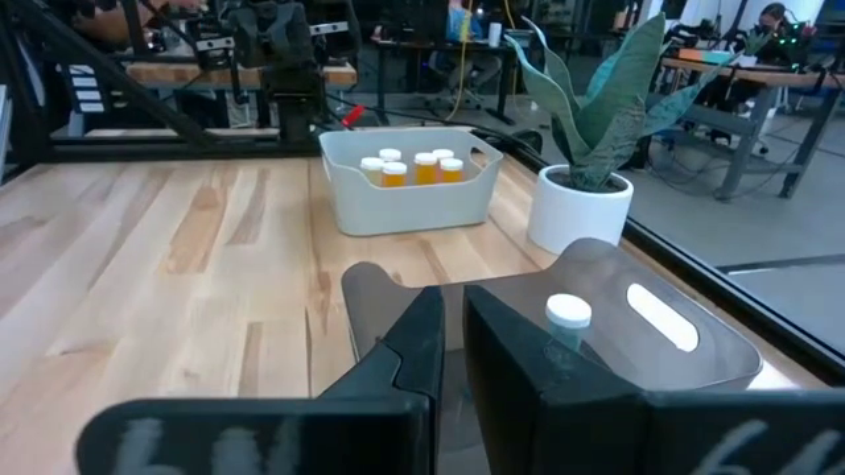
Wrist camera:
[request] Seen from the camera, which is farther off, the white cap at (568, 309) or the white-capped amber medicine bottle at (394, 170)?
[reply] the white-capped amber medicine bottle
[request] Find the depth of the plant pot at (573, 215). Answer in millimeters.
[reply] 428 millimeters
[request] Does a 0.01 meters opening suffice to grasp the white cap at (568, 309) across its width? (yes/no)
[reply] no
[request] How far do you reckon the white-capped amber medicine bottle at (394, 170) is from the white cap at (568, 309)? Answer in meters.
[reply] 0.276 meters
